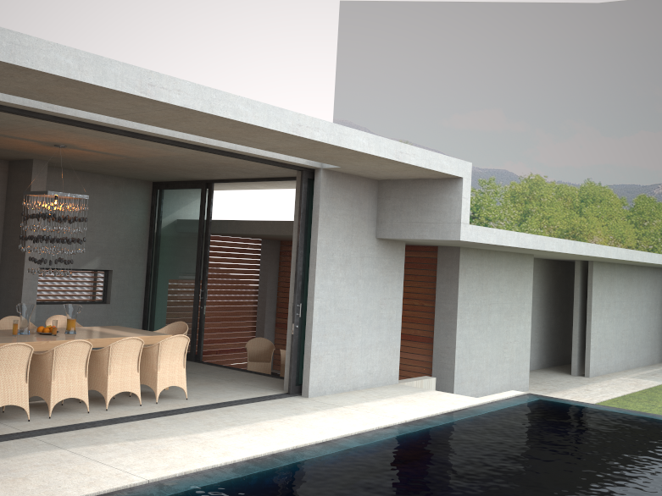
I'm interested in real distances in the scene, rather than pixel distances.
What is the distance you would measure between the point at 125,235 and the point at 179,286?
1.42m

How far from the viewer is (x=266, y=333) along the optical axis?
16970mm

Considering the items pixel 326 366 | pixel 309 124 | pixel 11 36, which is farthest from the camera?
pixel 326 366

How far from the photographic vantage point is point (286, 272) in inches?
672

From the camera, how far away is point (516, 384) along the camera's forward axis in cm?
1602

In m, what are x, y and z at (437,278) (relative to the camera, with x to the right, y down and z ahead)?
(2.02, 0.56, 14.24)

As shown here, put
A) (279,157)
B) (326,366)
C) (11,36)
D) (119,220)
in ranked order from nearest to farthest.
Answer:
(11,36), (279,157), (326,366), (119,220)

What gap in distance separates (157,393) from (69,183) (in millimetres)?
5108

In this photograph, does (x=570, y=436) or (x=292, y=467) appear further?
(x=570, y=436)

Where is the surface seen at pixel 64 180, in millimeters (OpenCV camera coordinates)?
(-4609, -1167, 12843)

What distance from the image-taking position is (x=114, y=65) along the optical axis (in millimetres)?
6185

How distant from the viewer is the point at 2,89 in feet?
21.1

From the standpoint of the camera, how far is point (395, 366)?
12.4 metres

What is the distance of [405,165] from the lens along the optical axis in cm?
995

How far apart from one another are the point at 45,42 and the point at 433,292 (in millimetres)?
10120

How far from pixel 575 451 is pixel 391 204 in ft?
15.4

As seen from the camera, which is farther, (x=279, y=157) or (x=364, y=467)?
(x=279, y=157)

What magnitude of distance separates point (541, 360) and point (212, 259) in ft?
32.3

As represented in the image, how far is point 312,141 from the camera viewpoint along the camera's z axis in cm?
839

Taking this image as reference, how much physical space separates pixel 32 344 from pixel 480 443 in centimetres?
531

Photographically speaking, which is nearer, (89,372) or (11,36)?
(11,36)

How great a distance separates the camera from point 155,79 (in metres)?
6.52

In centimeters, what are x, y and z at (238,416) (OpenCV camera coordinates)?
(-112, 204, 915)
